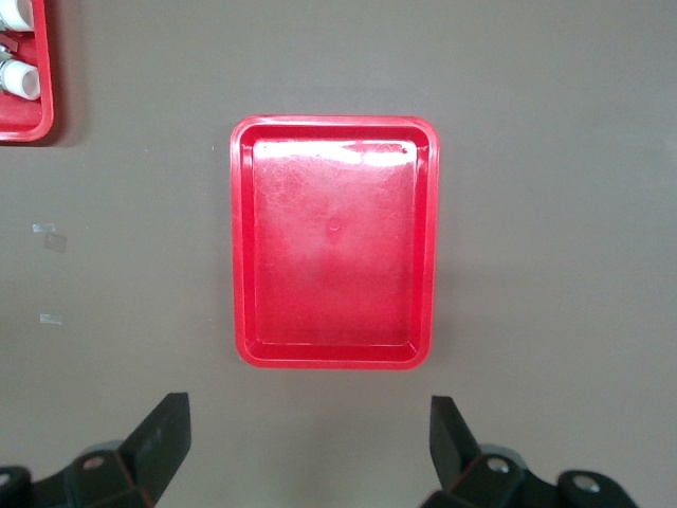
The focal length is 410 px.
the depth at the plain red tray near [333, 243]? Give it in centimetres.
56
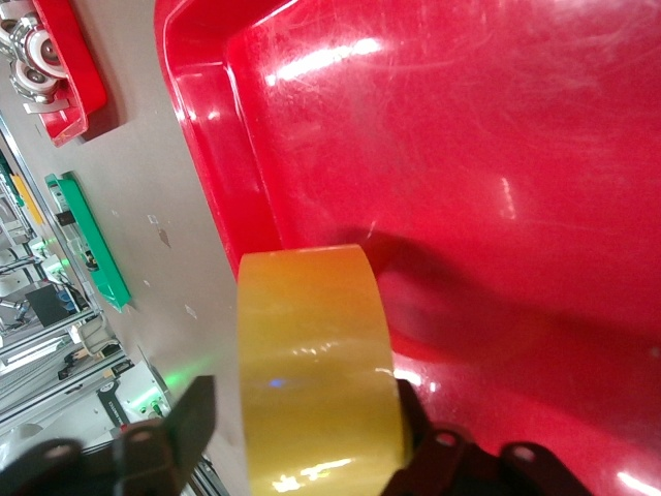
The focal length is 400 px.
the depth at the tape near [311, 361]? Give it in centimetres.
12
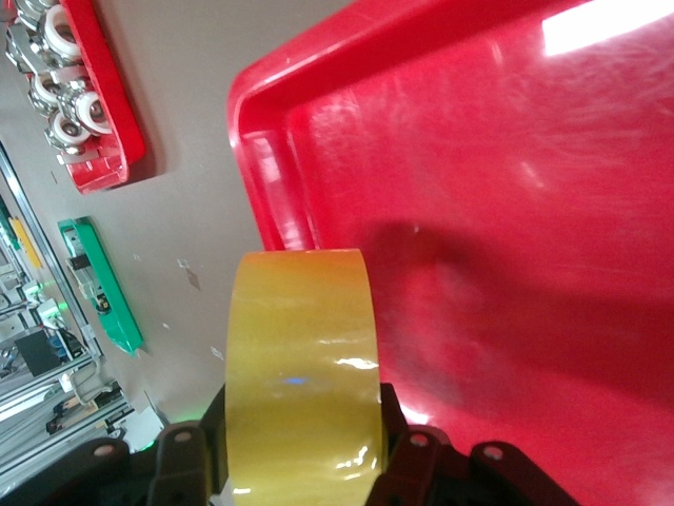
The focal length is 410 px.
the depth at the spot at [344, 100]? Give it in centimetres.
21
